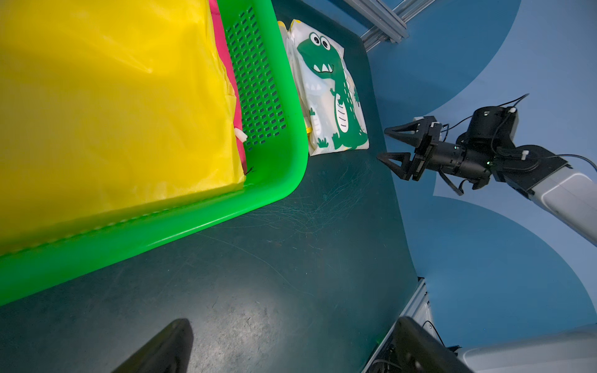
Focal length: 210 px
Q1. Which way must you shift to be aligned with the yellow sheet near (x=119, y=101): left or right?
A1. left

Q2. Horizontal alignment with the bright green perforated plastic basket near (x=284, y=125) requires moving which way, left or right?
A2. left

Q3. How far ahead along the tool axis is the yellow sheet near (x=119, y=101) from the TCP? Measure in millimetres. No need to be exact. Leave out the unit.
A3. 89

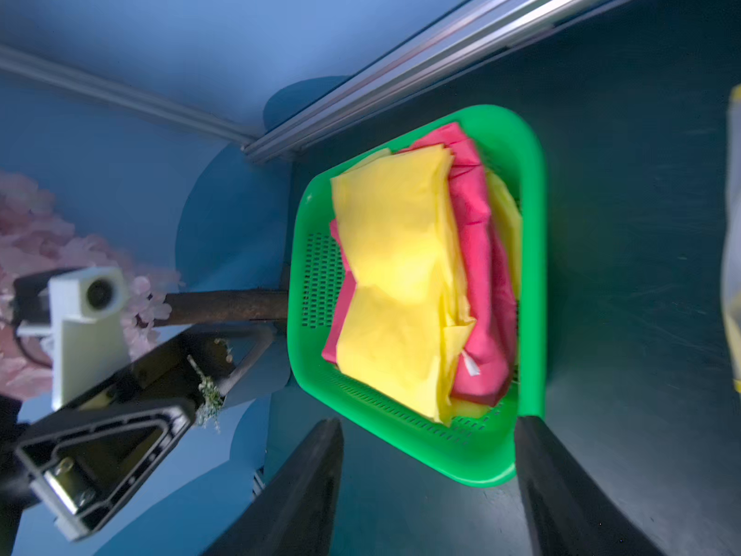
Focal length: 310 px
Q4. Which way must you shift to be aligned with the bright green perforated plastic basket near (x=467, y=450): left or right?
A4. right

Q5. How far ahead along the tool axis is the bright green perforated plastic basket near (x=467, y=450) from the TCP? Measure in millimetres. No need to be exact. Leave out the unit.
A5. 92

